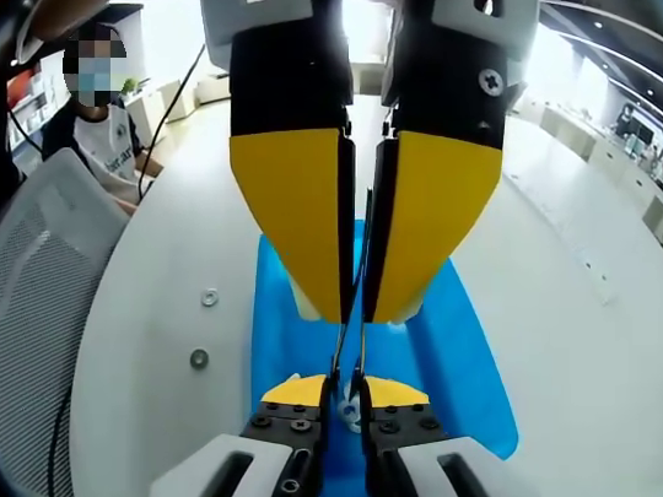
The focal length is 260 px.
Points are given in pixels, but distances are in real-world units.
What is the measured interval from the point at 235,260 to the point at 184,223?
9.9 centimetres

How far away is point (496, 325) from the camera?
173mm

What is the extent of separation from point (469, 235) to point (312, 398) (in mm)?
236

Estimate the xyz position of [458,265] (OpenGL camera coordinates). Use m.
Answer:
(0.117, -0.015, -0.219)

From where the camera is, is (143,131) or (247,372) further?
(143,131)

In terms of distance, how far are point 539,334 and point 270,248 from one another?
0.231m

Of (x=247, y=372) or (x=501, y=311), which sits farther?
(x=501, y=311)

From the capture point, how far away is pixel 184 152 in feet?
1.369

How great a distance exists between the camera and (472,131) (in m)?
0.039

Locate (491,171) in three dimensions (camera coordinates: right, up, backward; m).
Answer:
(0.030, 0.015, -0.041)

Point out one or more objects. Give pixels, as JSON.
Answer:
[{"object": "person", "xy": [104, 97]}, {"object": "thin metal tweezers", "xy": [362, 350]}]

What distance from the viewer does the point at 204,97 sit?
3.471m

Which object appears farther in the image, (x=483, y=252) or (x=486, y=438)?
(x=483, y=252)

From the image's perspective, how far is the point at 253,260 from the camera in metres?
0.225

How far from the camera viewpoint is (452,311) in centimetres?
14.3

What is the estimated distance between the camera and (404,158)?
4.3cm

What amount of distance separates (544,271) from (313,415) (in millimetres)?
274

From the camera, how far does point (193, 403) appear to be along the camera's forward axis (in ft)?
0.443
